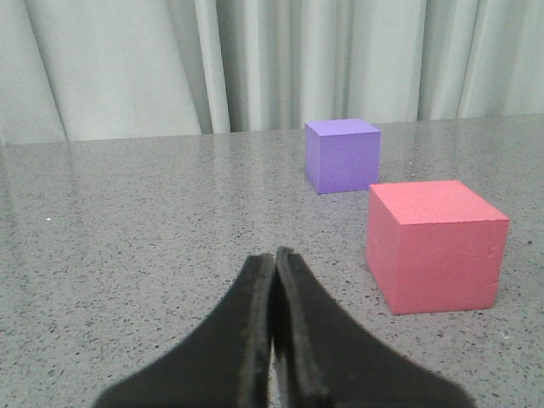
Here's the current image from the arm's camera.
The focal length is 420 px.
> If a cloth were dragged sideways across the view toward the left, which would be the final one it met, the pink-red cube at column 437, row 237 or the purple cube at column 342, row 148?
The purple cube.
> Rejecting the object shown lower in the frame, which of the purple cube at column 342, row 148 or the pink-red cube at column 437, row 237 would be chosen?
The purple cube.
> If a printed copy of the photo were rotated by 180 degrees twice, where would the pink-red cube at column 437, row 237 be, right or left?
Right.
> If someone wrongly assumed the purple cube at column 342, row 148 and the pink-red cube at column 437, row 237 were equally far from the camera, would they overestimate or underestimate how big the purple cube at column 342, row 148 is compared with the pink-red cube at column 437, row 237?
Underestimate.
